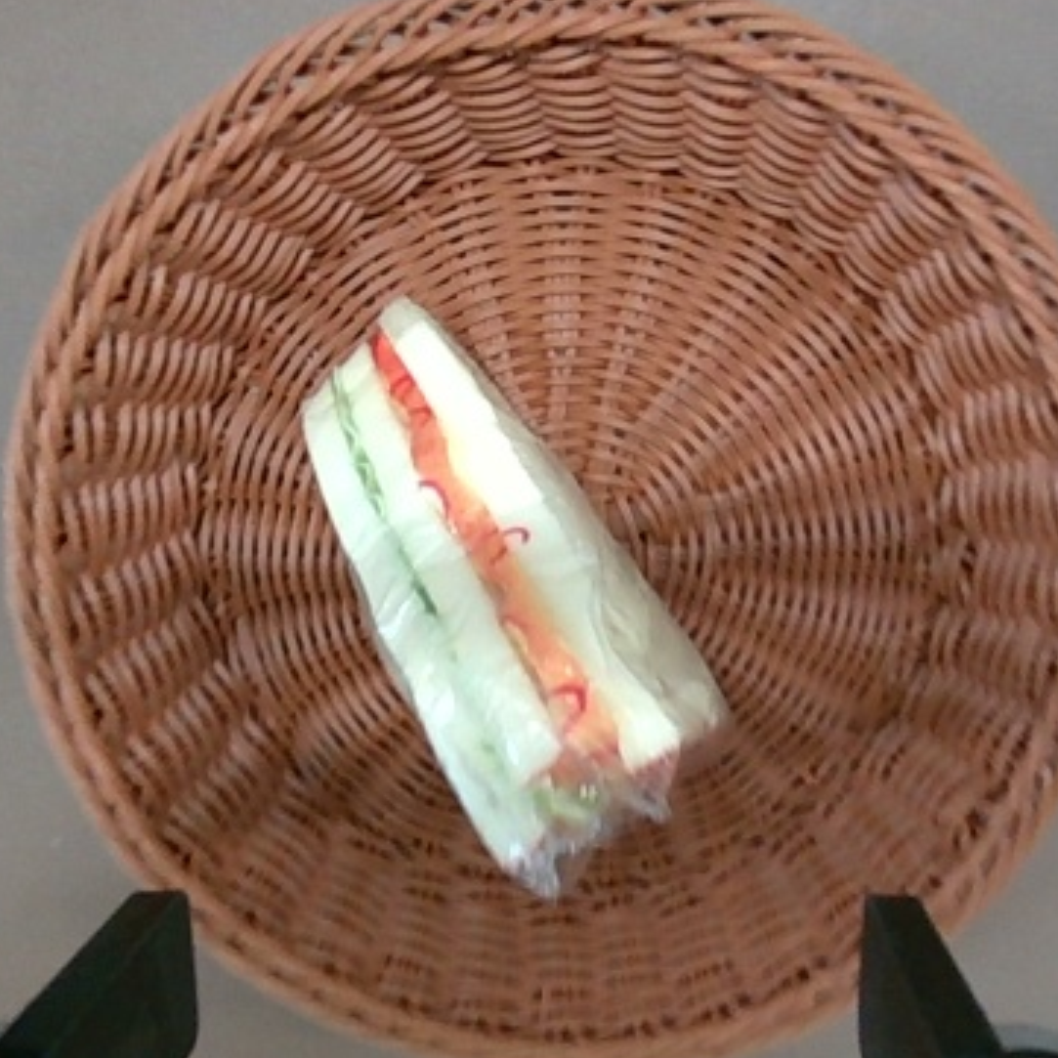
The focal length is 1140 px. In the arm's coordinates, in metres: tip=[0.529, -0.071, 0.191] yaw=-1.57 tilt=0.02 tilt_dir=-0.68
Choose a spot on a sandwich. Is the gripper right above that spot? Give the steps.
Sandwich: at (508, 593)
Spot straight below the gripper: (554, 760)
Offset right in the image ~ -0.011 m
Offset up in the image ~ 0.029 m
Image right, in the arm's axes = (cos(yaw), sin(yaw)) = (cos(-1.57), sin(-1.57)) = (0.001, -1.000)
Image up, in the arm's axes = (-sin(yaw), cos(yaw)) = (1.000, 0.001)
Move = offset right * image right + offset up * image up = -0.011 * (0.001, -1.000) + 0.029 * (1.000, 0.001) = (0.029, 0.011) m
New position = tip + move = (0.529, -0.071) + (0.029, 0.011) = (0.558, -0.060) m
Distance to move = sqrt(0.029**2 + 0.011**2) = 0.031 m
Lined up (within 0.02 m)? 0.031 >= 0.02, so no
